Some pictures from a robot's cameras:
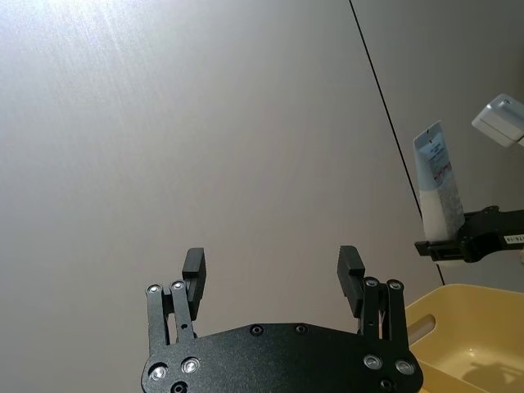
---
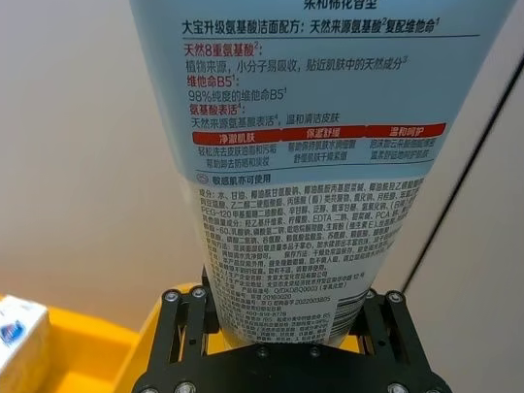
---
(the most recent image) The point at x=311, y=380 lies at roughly 11.2 cm from the camera.
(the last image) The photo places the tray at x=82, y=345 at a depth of 33.5 cm.
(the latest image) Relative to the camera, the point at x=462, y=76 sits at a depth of 7.1 cm.
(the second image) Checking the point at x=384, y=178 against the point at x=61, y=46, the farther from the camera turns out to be the point at x=61, y=46.
